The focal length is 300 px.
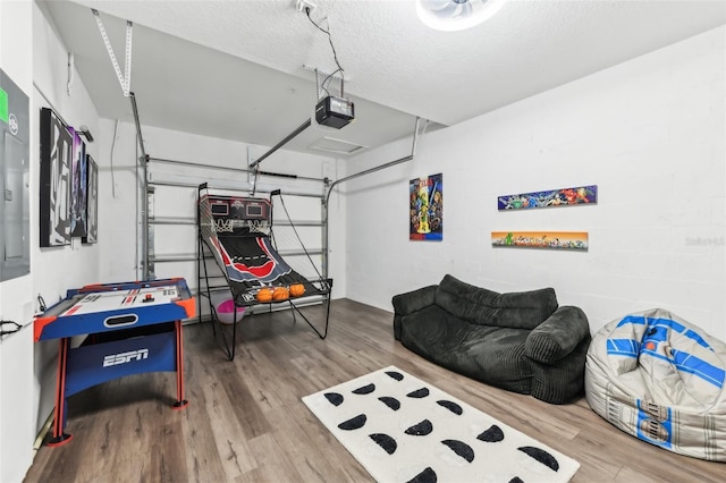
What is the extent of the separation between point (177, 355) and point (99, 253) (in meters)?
2.48

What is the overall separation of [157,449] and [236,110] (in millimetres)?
3312

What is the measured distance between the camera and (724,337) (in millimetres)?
2047

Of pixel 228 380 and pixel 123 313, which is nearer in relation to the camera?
pixel 123 313

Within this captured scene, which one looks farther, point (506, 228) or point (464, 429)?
point (506, 228)

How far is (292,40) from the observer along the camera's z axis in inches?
83.7

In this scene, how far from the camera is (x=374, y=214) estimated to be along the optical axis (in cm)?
512

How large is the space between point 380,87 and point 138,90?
2.46 metres

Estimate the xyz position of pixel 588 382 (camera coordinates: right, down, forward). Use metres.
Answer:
(1.63, 1.02, 2.16)

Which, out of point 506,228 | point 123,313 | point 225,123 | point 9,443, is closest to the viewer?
point 9,443

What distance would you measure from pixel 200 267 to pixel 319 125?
3145 mm

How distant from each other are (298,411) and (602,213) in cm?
296

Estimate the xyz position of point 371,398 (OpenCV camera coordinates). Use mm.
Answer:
(64, 1187, 2254)

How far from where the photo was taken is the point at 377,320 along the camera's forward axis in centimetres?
432

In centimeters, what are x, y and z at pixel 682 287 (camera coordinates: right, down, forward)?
(237, 34, 221)

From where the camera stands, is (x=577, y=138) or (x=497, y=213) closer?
(x=577, y=138)

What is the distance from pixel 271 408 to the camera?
84.0 inches

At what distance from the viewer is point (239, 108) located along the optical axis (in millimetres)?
3475

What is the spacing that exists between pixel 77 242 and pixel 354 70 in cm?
280

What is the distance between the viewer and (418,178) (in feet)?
14.2

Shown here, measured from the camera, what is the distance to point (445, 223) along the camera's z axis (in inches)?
156

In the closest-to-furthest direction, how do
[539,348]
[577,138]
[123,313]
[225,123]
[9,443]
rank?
[9,443] < [123,313] < [539,348] < [577,138] < [225,123]

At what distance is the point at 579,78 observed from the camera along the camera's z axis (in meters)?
2.73
